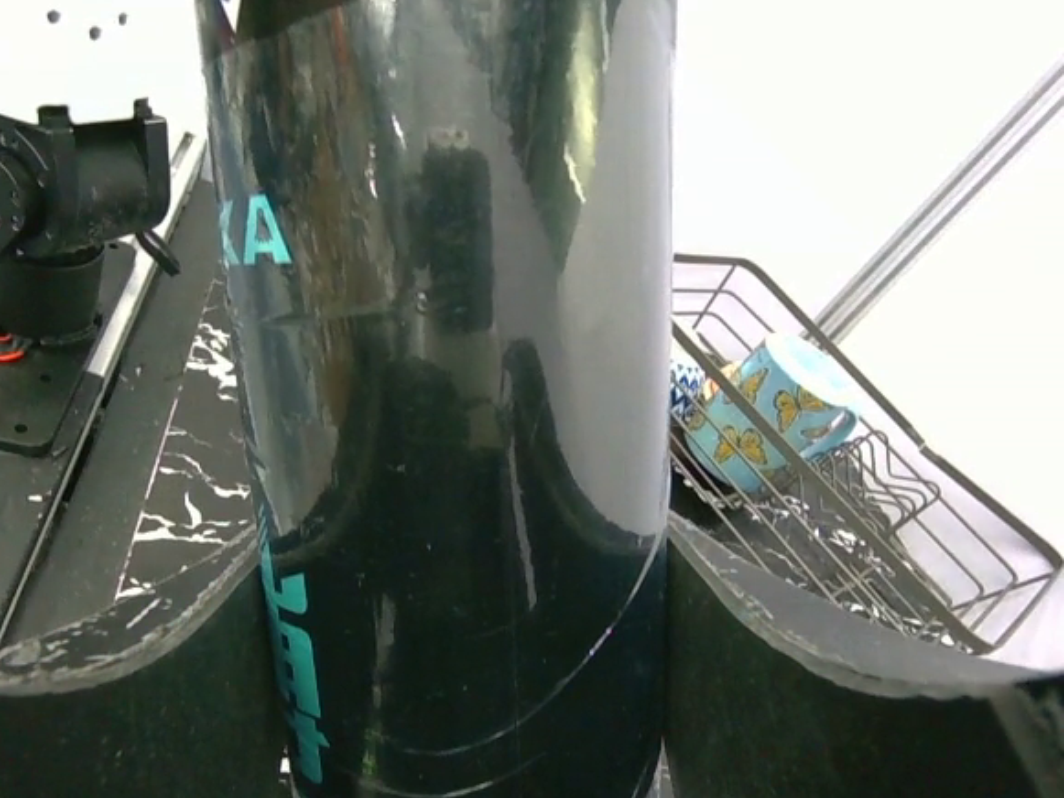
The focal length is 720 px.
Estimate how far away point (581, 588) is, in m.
0.095
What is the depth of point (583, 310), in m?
0.088
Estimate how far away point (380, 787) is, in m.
0.099
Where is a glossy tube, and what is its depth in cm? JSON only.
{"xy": [444, 154], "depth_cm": 7.8}
